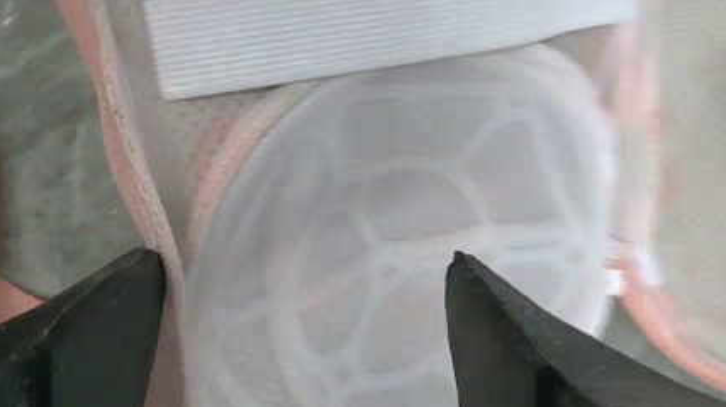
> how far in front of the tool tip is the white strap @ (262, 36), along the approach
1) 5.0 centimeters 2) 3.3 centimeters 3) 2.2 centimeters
1)
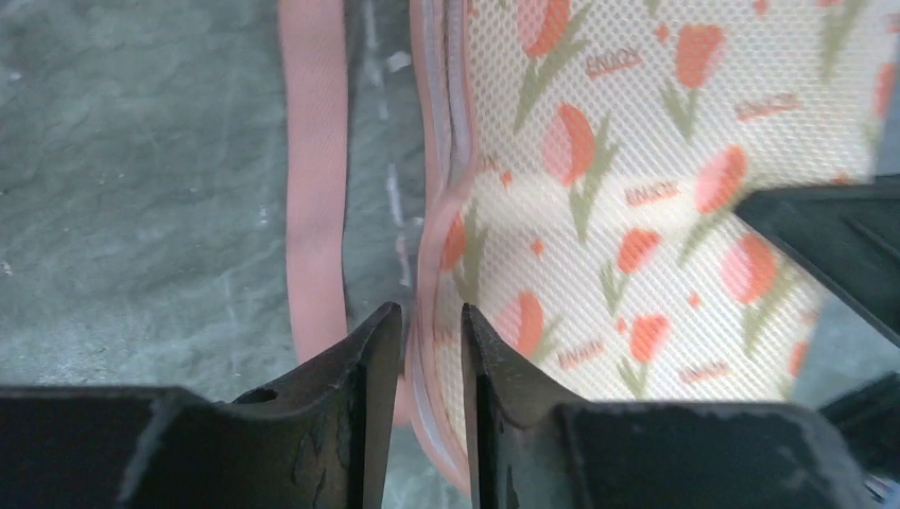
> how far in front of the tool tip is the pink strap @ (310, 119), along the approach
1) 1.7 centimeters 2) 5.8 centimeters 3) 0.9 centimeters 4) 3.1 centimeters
2)
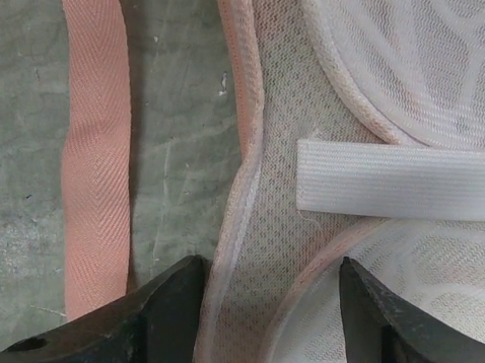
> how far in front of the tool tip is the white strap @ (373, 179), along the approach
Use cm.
1.8 centimeters
